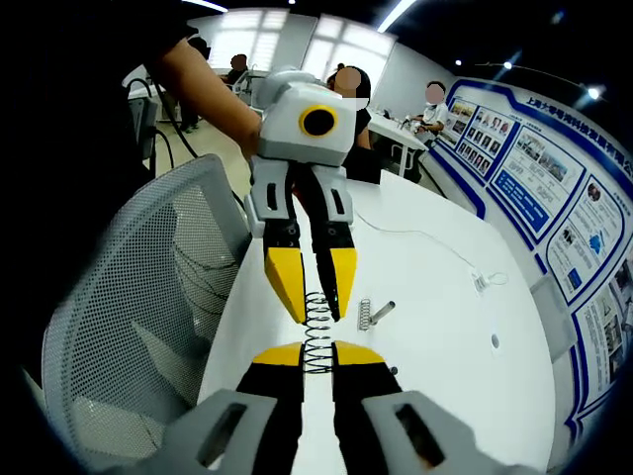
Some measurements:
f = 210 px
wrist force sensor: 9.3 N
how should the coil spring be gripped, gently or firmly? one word Gently
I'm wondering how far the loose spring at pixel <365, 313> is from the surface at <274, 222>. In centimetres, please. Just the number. 23.4
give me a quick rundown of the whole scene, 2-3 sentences A hand-held gripper with yellow-tipped fingers is working over a white table next to a grey mesh chair. A few small parts are on the table, and there are people in the background. Blue and white poster panels line the wall on the right.
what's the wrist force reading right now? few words 9.3 N
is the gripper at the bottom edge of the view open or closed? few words Slightly open, small gap between tips
